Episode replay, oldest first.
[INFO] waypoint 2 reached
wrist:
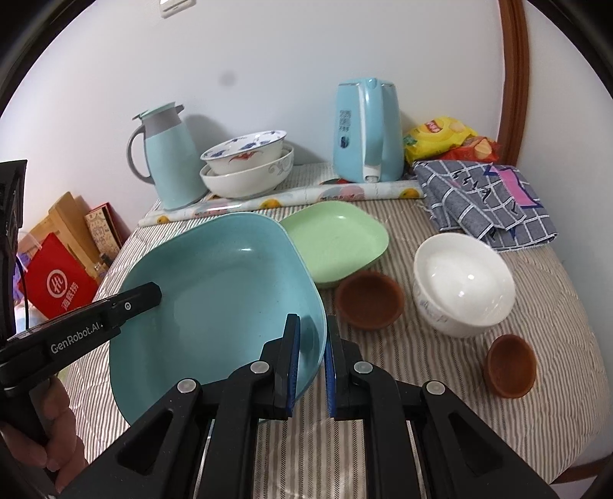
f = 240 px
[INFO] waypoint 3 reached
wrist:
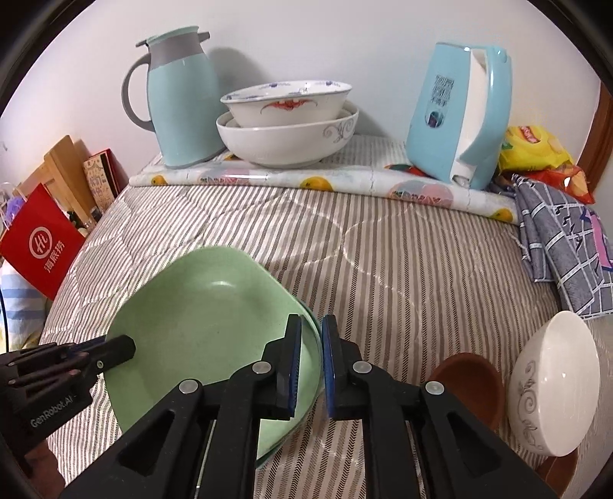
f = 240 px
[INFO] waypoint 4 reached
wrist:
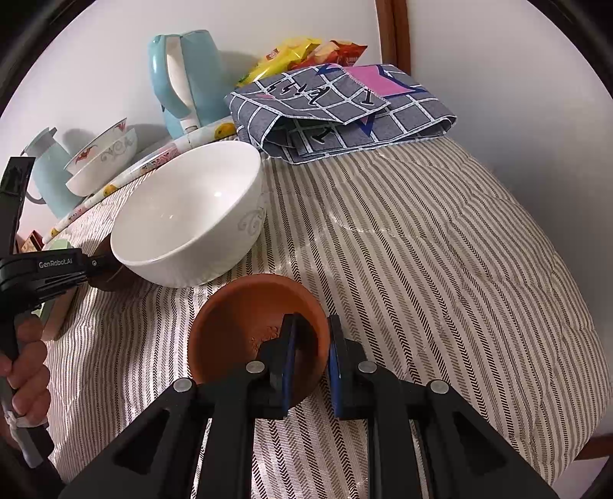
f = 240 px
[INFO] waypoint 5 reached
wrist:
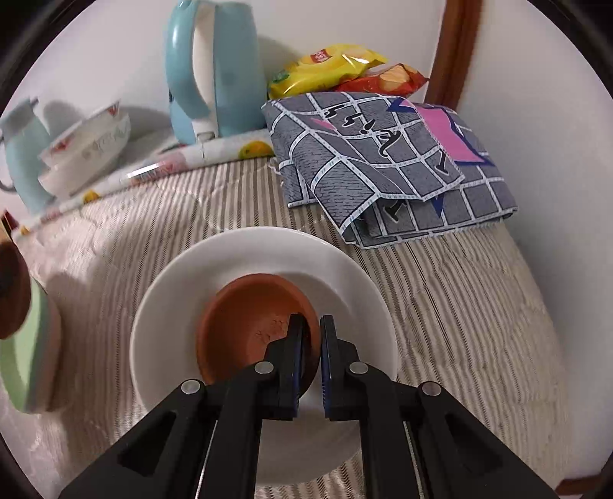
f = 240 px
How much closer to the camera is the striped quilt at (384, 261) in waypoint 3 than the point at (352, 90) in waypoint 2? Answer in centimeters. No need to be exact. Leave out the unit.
11

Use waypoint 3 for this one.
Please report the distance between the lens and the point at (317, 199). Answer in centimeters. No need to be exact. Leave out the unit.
27

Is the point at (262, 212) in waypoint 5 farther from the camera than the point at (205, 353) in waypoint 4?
yes

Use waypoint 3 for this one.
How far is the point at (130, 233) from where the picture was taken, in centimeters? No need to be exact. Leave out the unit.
25

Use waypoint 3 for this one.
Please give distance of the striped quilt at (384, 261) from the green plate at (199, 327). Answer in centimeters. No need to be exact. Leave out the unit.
17

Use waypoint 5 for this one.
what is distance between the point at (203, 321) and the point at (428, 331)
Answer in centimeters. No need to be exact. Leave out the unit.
15

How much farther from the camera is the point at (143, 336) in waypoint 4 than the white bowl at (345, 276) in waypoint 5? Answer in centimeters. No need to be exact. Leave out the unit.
3

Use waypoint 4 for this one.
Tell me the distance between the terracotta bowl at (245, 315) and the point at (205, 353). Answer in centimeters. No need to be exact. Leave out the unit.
3

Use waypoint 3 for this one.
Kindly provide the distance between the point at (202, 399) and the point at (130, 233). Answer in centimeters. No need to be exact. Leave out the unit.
30

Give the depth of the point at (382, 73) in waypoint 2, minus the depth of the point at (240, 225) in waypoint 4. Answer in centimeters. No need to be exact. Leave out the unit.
26

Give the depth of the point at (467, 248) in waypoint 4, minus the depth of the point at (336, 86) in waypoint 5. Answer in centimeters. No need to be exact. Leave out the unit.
-12

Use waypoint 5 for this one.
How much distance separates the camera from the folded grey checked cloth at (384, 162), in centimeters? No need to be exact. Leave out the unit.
20

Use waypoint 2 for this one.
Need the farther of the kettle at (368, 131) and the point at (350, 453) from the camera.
kettle at (368, 131)

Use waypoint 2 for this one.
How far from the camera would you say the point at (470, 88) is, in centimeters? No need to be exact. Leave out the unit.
37

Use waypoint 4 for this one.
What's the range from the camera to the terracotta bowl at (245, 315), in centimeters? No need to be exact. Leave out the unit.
13

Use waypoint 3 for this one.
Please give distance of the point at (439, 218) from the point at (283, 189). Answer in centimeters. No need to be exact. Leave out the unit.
19

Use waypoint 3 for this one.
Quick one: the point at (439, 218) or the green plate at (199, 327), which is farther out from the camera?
point at (439, 218)

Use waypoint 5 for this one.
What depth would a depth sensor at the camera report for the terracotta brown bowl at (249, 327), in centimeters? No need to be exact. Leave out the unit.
12

